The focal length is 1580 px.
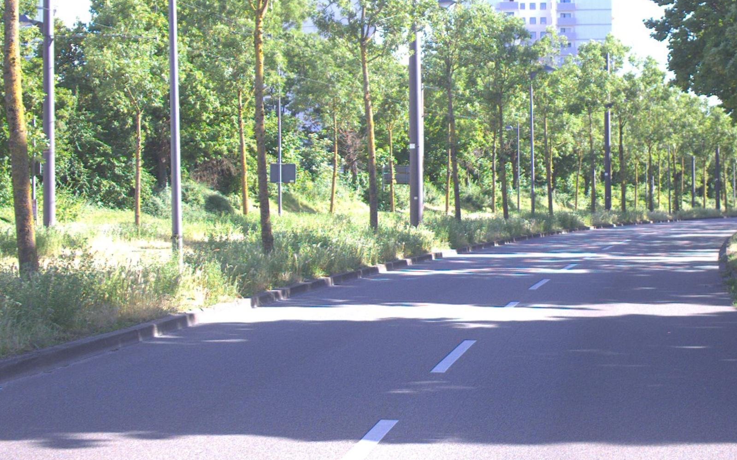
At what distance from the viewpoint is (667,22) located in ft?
155

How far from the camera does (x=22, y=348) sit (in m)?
13.3

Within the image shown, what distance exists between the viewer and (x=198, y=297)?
18916mm

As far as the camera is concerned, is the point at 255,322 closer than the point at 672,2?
Yes

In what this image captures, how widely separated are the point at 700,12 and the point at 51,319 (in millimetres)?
35445

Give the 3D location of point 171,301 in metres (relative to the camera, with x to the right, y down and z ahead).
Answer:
(-2.23, 0.81, 17.86)

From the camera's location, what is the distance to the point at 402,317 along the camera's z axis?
1945cm

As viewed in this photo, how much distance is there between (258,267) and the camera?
2128cm

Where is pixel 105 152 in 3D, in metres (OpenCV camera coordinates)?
(-13.30, -3.89, 80.10)

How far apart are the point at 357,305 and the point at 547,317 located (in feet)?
8.76

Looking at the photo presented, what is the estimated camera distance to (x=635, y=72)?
74.4 metres

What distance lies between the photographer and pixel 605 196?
74607 mm

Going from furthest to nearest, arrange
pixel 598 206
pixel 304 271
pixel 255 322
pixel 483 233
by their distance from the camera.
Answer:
pixel 598 206 > pixel 483 233 > pixel 304 271 > pixel 255 322

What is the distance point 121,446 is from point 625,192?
70.8m

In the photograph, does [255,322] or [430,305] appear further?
[430,305]

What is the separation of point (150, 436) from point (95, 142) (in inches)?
2802

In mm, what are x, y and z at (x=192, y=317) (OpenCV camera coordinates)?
(-1938, 966, 17487)

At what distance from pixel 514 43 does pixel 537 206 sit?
591 inches

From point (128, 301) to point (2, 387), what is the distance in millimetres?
4544

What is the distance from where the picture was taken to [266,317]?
62.8ft

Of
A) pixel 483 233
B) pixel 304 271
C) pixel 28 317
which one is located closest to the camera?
pixel 28 317

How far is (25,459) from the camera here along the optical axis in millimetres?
9204

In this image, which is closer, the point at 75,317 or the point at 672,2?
the point at 75,317
